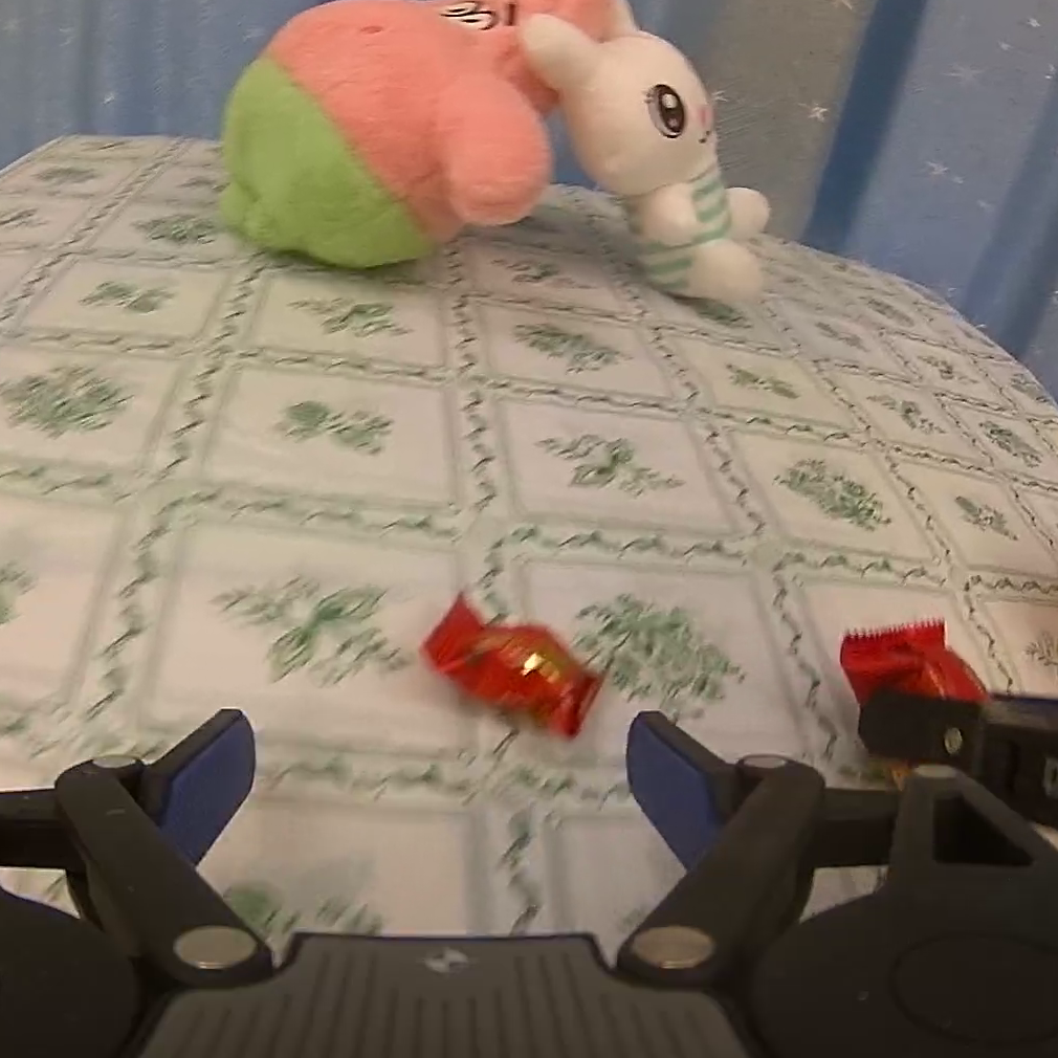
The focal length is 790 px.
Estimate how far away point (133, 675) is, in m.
0.181
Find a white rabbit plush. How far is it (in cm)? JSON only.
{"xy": [632, 100], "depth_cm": 33.3}
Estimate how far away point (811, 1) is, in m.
0.459
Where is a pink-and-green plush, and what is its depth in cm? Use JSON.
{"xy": [381, 129], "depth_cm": 29.8}
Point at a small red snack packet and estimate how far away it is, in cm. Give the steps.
Location: (515, 667)
Edge pixels: (432, 631), (593, 698)
Size in pixels = √((593 − 432)² + (698 − 631)²) = 174 px
True size ≈ 4.3 cm
Depth = focal length × true size ÷ size in pixels = 790 × 4.3 ÷ 174 = 19.5 cm
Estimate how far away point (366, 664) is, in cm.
19.8
